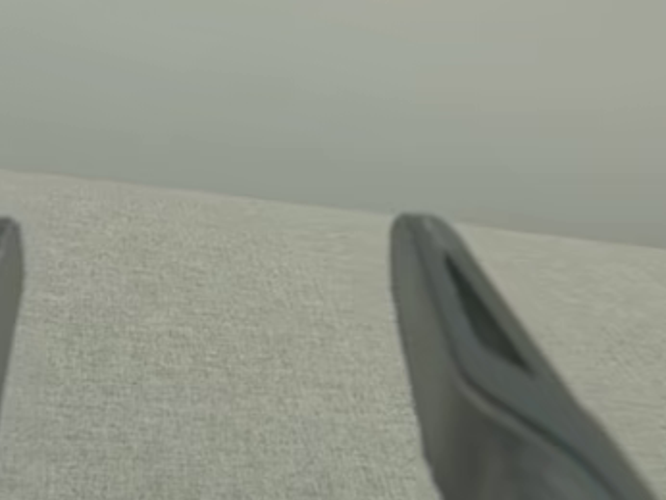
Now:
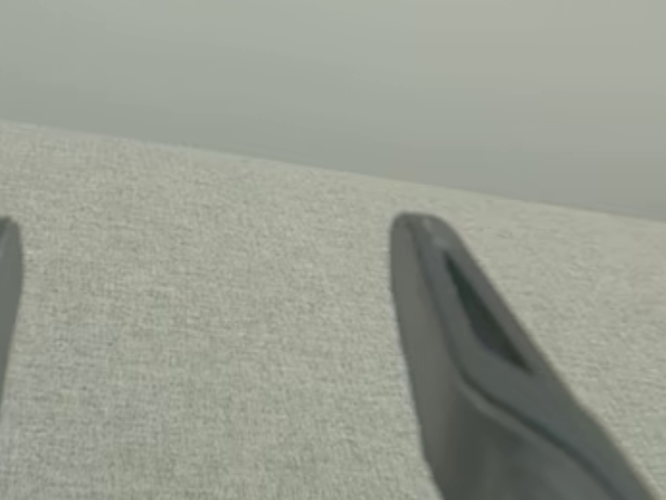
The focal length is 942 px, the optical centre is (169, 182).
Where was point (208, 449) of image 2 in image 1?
[231, 479]
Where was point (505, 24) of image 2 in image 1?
[496, 61]
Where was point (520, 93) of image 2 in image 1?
[514, 126]
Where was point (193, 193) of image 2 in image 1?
[204, 236]
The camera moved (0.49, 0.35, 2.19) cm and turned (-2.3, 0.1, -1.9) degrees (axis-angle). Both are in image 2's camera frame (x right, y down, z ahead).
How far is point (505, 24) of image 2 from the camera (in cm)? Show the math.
In image 1: (496, 61)
Lens distortion: small
Corrected for the turn = (496, 61) rotated by (2.3, -0.1, 1.9) degrees = (501, 33)
Parallax in y = 33 − 24 = 9 px, too small to triangulate
Depth ≈ 67.4 cm
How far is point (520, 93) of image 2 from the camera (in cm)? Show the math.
In image 1: (514, 126)
Lens distortion: small
Corrected for the turn = (514, 126) rotated by (2.3, -0.1, 1.9) degrees = (515, 99)
Parallax in y = 99 − 93 = 6 px, too small to triangulate
Depth ≈ 70.1 cm
